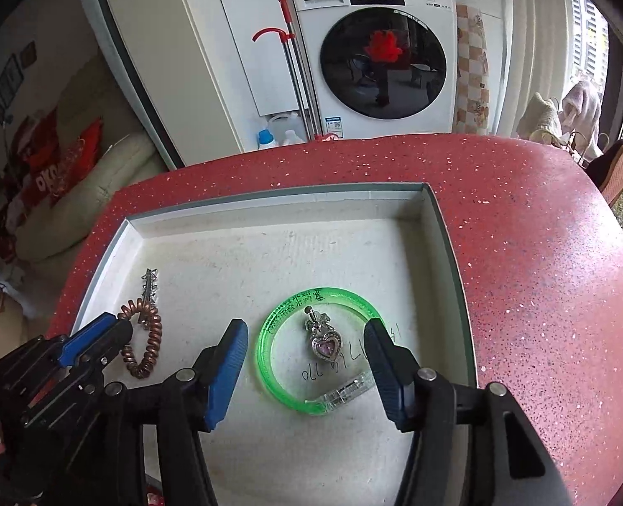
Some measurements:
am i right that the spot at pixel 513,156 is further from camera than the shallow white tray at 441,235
Yep
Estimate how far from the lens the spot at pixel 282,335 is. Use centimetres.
15.6
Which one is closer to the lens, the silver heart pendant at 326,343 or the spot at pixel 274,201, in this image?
silver heart pendant at 326,343
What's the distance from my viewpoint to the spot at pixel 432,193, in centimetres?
16.2
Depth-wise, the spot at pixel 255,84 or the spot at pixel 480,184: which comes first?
spot at pixel 480,184
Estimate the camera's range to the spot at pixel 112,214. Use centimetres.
31.5
